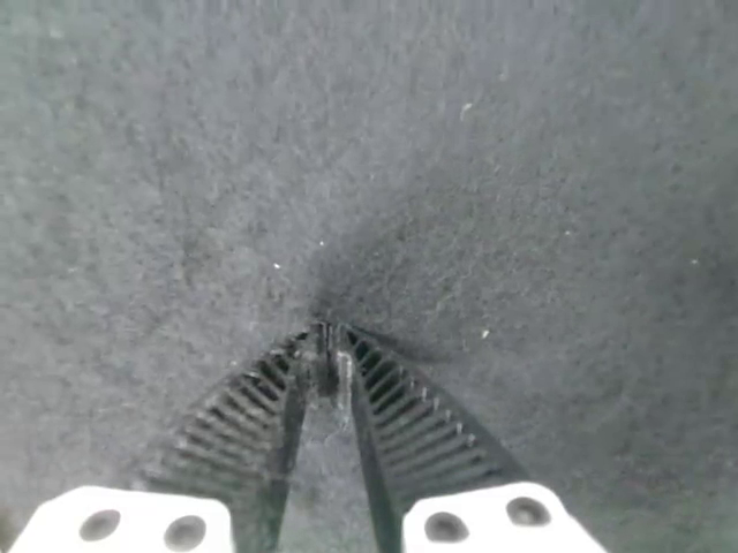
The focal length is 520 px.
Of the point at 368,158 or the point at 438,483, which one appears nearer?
the point at 438,483

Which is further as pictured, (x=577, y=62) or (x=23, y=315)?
(x=23, y=315)

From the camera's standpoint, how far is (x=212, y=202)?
0.11 metres

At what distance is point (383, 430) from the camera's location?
9.3 cm

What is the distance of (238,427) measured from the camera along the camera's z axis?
0.304 feet

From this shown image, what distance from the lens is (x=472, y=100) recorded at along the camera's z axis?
3.93 inches

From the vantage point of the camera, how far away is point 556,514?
0.07 meters

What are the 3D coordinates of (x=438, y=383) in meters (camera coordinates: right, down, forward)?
(0.018, 0.027, 0.123)

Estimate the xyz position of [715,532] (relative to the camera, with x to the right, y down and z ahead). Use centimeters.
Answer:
(9.4, 7.0, 13.8)

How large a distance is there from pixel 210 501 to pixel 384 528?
2.8 centimetres

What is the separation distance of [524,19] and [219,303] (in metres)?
0.08

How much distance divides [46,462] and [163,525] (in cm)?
8.4

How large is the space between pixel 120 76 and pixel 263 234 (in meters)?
0.04

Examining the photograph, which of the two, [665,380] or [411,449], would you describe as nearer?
[411,449]

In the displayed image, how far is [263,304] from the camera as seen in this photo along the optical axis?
0.384 feet

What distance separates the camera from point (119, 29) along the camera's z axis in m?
0.10

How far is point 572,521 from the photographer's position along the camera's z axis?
7.4 cm

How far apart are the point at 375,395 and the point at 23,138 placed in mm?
87

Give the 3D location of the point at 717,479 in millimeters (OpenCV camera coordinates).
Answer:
(89, 53, 131)

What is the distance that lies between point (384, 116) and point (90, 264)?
0.07 meters

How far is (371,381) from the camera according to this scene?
0.11 m
